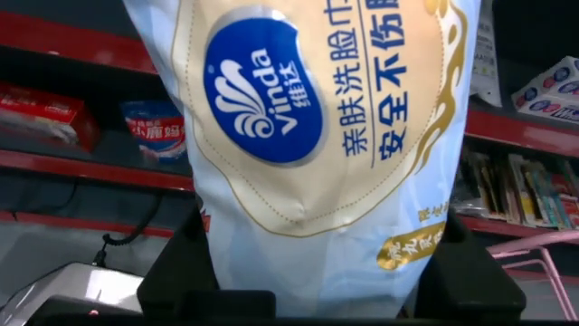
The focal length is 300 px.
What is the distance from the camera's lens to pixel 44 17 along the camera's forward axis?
34.9cm

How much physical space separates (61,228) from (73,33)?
3.090 ft

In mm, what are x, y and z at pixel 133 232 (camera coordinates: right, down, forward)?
(-544, 249, 1024)

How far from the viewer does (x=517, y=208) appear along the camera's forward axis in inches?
33.91

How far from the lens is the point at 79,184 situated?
104.2 centimetres

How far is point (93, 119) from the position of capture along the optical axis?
68.9cm

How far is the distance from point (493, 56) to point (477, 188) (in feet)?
1.798

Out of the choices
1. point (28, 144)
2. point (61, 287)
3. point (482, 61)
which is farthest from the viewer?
point (61, 287)

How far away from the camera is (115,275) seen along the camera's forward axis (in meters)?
0.875

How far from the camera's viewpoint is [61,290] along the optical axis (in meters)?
0.828

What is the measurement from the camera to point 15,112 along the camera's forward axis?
1.961ft

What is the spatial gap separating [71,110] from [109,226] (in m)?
0.556

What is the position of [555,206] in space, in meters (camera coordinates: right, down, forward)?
(0.810, 0.138, 0.893)

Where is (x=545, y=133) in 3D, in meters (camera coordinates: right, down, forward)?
(0.404, -0.043, 0.463)

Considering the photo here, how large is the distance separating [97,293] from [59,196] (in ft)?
1.337

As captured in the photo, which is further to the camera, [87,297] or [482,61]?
[87,297]

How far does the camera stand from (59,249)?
1.003 m

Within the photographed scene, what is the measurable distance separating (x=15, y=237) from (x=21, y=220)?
57 mm

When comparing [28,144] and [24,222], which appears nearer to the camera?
[28,144]

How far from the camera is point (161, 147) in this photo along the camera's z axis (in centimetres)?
69.7

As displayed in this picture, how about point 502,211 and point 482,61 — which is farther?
point 502,211

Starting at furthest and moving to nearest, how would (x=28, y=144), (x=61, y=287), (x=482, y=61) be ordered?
(x=61, y=287) → (x=28, y=144) → (x=482, y=61)

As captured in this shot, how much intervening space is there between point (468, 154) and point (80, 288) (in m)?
1.206
